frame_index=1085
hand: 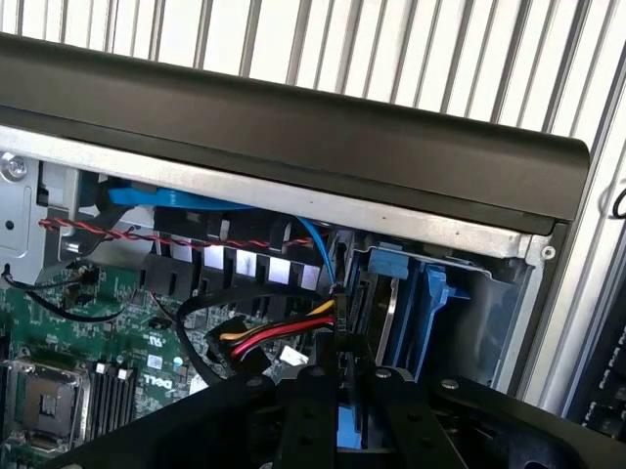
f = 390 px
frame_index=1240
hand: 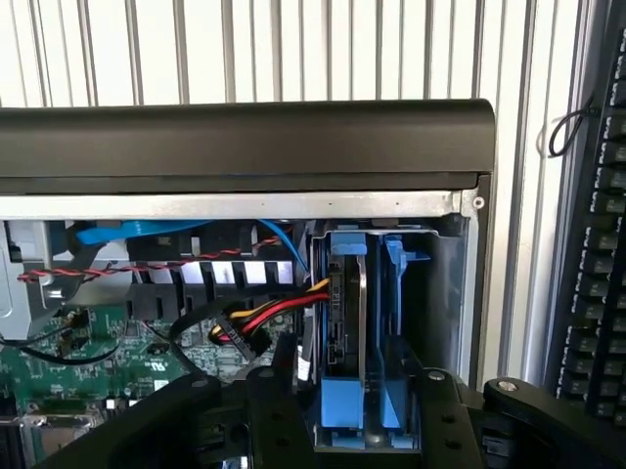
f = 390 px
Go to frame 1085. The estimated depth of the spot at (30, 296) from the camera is thirty-one centimetres.
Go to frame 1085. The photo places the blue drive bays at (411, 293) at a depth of twenty-one centimetres.
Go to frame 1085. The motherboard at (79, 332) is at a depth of thirty-four centimetres.
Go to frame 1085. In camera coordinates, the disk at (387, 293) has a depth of seventeen centimetres.
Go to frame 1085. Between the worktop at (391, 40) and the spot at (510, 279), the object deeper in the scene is the worktop at (391, 40).
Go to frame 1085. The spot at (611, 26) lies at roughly twenty-eight centimetres from the camera.
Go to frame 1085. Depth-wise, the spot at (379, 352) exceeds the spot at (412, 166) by three centimetres.
